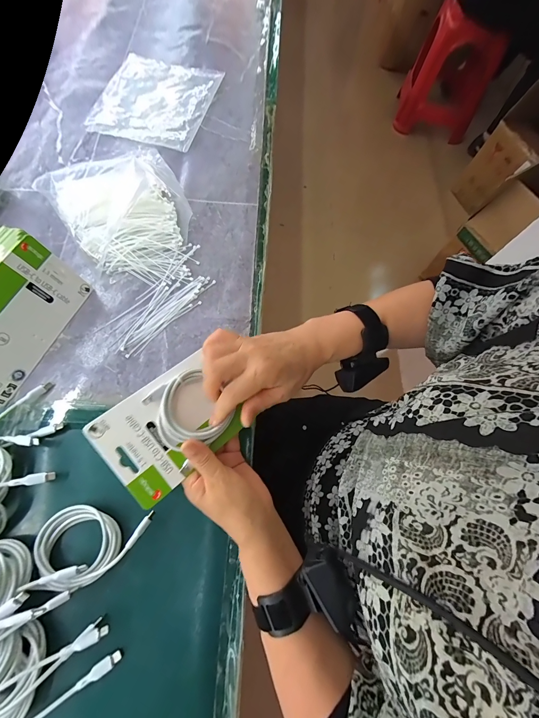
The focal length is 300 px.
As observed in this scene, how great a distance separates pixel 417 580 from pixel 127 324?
416 millimetres

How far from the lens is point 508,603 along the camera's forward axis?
15.7cm

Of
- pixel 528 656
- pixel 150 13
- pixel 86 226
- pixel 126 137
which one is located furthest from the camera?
pixel 150 13

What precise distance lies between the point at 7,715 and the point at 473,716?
0.382 metres

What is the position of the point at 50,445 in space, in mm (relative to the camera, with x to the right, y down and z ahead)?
(-276, 109, 374)

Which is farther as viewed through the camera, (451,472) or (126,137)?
(126,137)

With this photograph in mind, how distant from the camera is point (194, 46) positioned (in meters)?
0.634

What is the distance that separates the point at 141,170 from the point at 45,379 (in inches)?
13.19

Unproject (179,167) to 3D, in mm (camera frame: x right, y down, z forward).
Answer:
(-154, -327, 509)

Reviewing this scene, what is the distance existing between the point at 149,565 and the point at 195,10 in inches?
42.79

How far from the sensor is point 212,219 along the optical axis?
48.1 centimetres

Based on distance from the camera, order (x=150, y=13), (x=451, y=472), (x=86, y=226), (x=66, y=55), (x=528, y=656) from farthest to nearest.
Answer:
(x=150, y=13)
(x=66, y=55)
(x=86, y=226)
(x=451, y=472)
(x=528, y=656)

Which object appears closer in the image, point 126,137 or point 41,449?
point 41,449

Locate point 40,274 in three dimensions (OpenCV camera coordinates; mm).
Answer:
(-284, -104, 369)

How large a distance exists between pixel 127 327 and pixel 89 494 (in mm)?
214

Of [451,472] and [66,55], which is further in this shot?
[66,55]

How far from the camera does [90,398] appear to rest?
38.1cm

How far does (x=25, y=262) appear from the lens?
352 mm

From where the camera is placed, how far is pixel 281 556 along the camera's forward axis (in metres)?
0.296

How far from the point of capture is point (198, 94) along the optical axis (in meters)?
0.560

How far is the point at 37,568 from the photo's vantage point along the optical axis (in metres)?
0.309

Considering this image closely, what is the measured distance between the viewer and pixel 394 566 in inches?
8.23

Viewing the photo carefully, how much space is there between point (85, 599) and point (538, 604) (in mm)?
393
